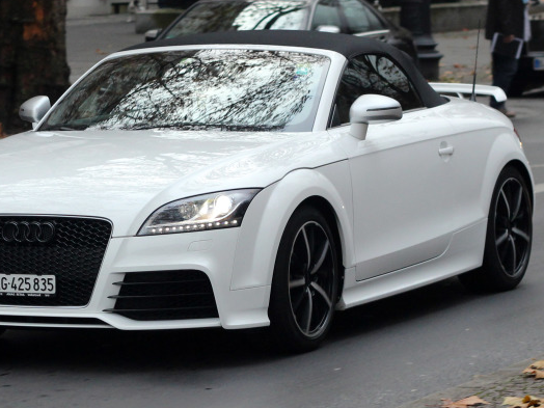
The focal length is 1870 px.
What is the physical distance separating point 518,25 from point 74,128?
13717 millimetres

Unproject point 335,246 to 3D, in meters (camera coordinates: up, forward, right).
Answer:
(-0.20, 8.64, 0.29)

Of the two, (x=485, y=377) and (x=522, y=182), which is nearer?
(x=485, y=377)

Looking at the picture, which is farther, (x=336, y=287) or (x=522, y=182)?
(x=522, y=182)

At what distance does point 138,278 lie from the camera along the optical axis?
784cm

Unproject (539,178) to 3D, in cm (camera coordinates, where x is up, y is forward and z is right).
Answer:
(21, 1539, 217)

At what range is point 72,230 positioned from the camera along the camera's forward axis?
7.88m

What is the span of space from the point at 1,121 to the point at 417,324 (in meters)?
9.85

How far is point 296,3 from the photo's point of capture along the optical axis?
19159 mm

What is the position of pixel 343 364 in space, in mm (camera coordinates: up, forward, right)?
(-703, 8222, 309)

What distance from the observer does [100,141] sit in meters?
8.73

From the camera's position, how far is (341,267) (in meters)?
8.67

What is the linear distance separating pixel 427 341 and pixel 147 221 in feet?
5.50

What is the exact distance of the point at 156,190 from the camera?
7.91 metres

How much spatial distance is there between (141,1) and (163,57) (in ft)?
88.9

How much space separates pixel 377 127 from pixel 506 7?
43.4 feet

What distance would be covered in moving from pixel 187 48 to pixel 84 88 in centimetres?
57

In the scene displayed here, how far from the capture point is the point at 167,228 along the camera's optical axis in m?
7.85

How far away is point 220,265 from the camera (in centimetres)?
787

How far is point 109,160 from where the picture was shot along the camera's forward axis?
27.3 ft
